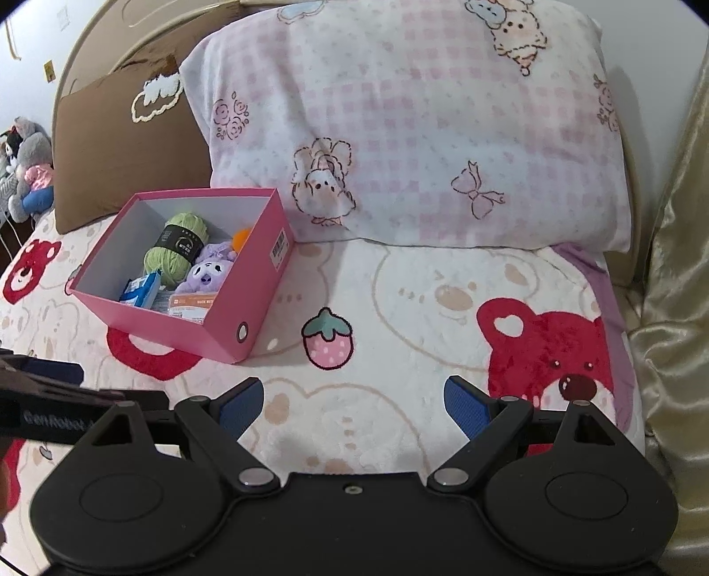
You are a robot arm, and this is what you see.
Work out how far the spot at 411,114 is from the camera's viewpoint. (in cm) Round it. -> It's roughly 37cm from the lens.
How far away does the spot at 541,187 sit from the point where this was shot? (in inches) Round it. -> 14in.
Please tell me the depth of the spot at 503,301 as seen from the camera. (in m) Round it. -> Its depth is about 0.39m.
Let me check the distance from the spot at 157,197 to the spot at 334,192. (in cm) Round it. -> roughly 30cm
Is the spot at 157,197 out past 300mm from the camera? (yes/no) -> Yes
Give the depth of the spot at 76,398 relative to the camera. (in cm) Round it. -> Looks like 10cm.
